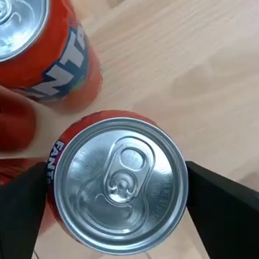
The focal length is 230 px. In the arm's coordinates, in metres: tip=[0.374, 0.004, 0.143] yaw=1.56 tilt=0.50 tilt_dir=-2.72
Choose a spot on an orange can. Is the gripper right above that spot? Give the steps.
Orange can: at (115, 182)
Going straight down, the gripper lands at: (117, 170)
Offset right in the picture ≈ 0.002 m
Offset up in the picture ≈ -0.003 m
Picture right, in the arm's axes = (cos(yaw), sin(yaw)) = (cos(1.56), sin(1.56)) = (0.011, 1.000)
Picture up, in the arm's axes = (-sin(yaw), cos(yaw)) = (-1.000, 0.011)
Move = offset right × picture right + offset up × picture up = 0.002 × (0.011, 1.000) + (-0.003) × (-1.000, 0.011) = (0.003, 0.002) m
New position = tip + move = (0.374, 0.004) + (0.003, 0.002) = (0.377, 0.006) m
Length of the move = √(0.003² + 0.002²) = 0.004 m
Lined up (within 0.02 m)? 0.004 < 0.02, so yes
